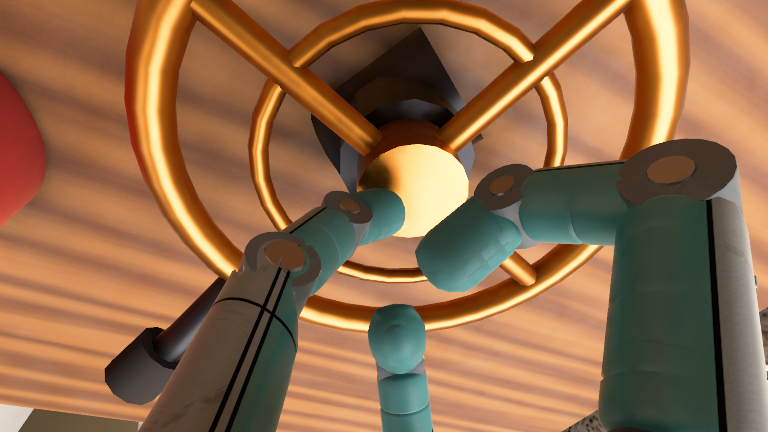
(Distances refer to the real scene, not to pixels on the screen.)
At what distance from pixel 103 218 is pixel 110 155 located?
0.166 feet

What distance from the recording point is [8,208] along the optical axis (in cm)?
19.0

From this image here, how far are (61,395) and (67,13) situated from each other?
1.233ft

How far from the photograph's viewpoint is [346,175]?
163 millimetres

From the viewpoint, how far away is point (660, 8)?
0.114 m

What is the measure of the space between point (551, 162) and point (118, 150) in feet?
0.742

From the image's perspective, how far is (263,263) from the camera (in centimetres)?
7.8

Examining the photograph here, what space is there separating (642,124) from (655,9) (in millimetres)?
43

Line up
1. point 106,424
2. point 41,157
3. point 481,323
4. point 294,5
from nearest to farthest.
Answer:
point 294,5 < point 41,157 < point 481,323 < point 106,424

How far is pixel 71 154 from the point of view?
20.6 centimetres

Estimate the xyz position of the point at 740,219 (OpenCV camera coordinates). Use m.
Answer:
(0.056, 0.001, 0.057)

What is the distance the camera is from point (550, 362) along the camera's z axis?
0.368 m

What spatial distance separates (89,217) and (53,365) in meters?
0.198

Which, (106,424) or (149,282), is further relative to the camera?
(106,424)

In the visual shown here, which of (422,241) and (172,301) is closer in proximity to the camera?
(422,241)

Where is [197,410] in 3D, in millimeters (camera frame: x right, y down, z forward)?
(-26, 28, 52)

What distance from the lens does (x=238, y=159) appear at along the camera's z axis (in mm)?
213

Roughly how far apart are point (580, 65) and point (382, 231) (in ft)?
0.487

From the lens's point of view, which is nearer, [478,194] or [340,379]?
[478,194]

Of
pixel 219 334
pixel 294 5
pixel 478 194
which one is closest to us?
pixel 219 334

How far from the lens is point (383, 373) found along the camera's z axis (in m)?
0.124

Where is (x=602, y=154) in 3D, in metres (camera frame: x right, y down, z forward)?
(0.133, -0.038, 0.223)

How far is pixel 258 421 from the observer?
2.18 inches
